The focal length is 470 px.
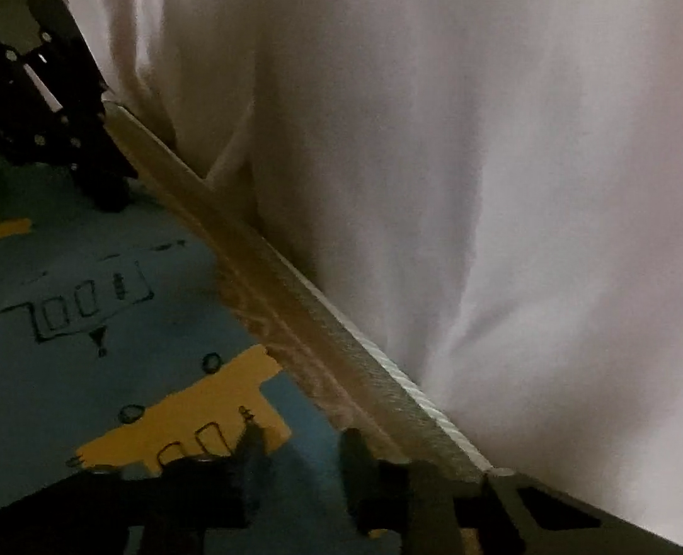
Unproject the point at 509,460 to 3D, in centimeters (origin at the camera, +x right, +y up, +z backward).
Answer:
(5.9, -6.1, -14.3)

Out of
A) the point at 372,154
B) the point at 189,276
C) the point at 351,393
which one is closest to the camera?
the point at 372,154

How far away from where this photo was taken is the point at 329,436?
0.15 m

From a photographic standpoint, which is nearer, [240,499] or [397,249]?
[240,499]

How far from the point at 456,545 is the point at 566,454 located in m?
0.08

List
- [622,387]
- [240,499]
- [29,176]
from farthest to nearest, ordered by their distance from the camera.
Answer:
[29,176]
[622,387]
[240,499]

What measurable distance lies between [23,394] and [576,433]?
18.3 cm

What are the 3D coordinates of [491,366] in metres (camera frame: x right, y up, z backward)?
(0.047, -0.027, -0.137)

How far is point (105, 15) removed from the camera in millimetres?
283

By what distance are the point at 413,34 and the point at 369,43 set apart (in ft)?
0.05

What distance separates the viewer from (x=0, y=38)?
152mm

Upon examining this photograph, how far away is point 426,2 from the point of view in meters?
0.10

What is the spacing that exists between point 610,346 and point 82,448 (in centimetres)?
15.7

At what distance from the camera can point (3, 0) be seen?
14.9cm

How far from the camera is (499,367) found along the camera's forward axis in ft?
0.44

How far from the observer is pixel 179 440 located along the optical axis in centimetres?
14.1

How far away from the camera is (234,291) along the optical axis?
19.4cm

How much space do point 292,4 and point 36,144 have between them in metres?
0.15

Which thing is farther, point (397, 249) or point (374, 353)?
point (374, 353)

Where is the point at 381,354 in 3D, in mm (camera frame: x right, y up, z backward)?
(15, -29, -175)

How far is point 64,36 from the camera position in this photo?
18.6 cm

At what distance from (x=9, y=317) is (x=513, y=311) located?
18.8 centimetres
